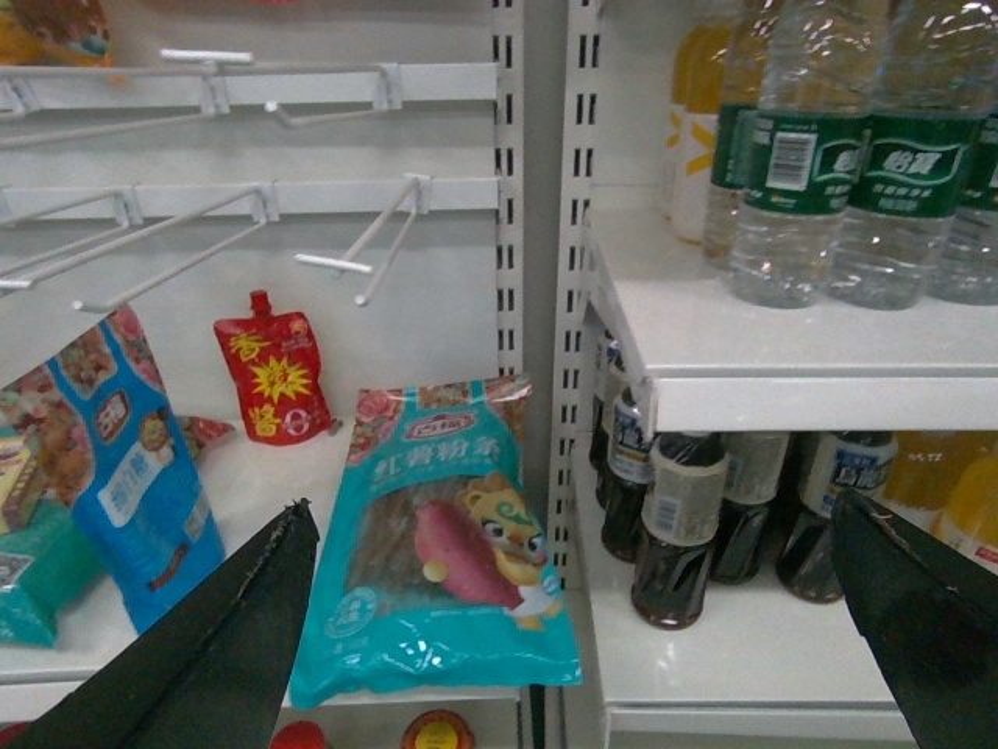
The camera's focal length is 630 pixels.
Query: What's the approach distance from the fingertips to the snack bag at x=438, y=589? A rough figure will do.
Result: around 25 centimeters
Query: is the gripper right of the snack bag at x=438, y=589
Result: yes
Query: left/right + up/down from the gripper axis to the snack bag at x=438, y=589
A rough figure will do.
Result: left by 6 centimeters, down by 29 centimeters
